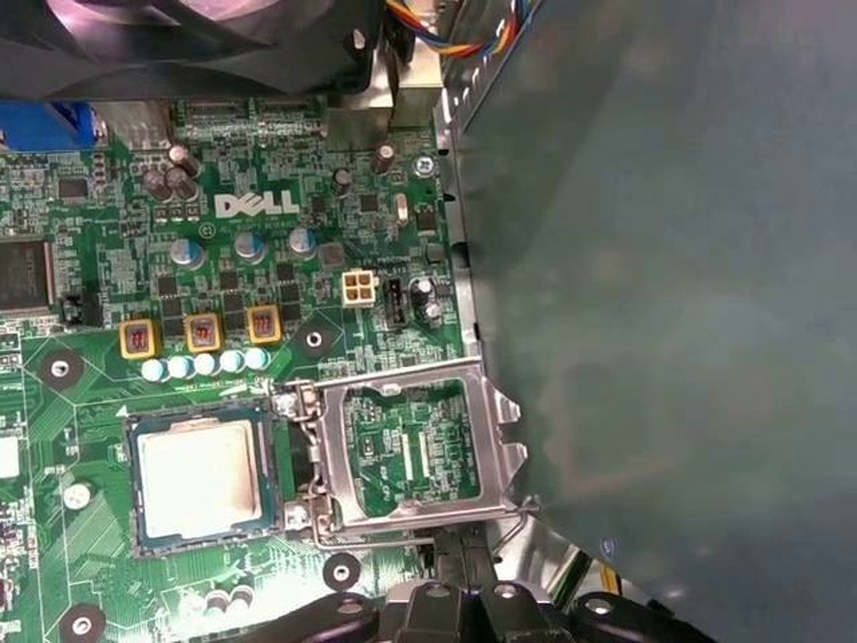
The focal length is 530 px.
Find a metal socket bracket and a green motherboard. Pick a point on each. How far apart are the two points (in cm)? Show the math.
Metal socket bracket: at (492, 409), depth ≈ 15.8 cm
Green motherboard: at (129, 284), depth ≈ 16.3 cm
Difference across the image ≈ 11.8 cm
Depth difference = 16.3 - 15.8 = 0.5 cm
Total distance = √(difference across the image² + depth difference²) = √(11.8² + 0.5²) = 11.8 cm
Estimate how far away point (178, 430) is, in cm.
15.8
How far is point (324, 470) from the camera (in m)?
0.164
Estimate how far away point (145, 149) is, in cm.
16.6
